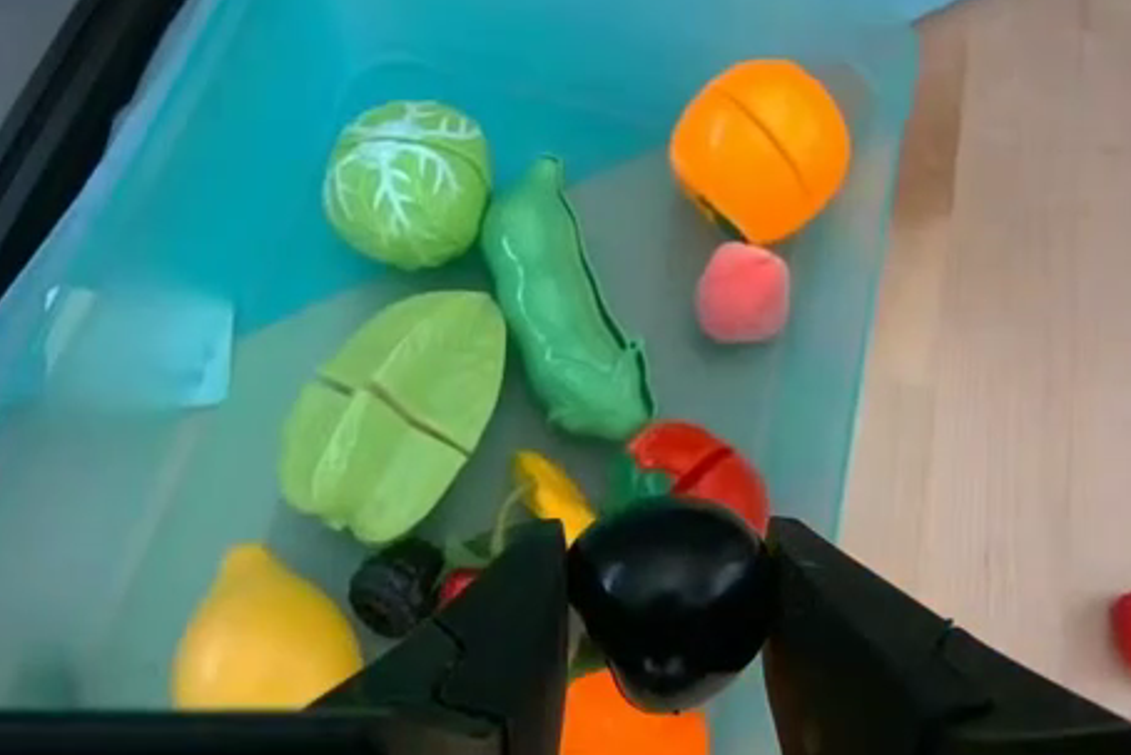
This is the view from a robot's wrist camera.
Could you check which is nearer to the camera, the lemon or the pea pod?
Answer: The lemon.
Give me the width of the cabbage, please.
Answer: 4.6 centimetres.
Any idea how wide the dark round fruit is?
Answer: 2.3 centimetres.
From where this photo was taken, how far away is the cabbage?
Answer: 22.3 centimetres.
